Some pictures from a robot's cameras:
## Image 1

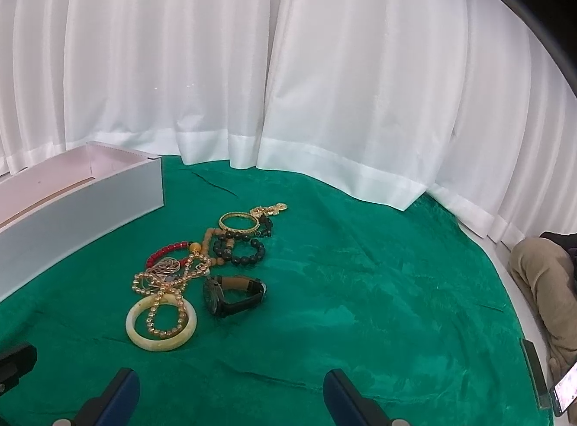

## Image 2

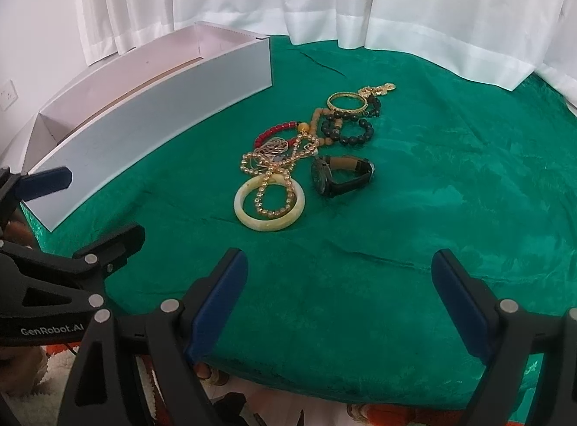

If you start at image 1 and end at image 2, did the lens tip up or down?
Down.
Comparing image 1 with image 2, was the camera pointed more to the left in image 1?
No.
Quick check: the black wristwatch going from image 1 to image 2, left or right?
Right.
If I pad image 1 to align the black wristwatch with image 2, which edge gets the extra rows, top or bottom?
Bottom.
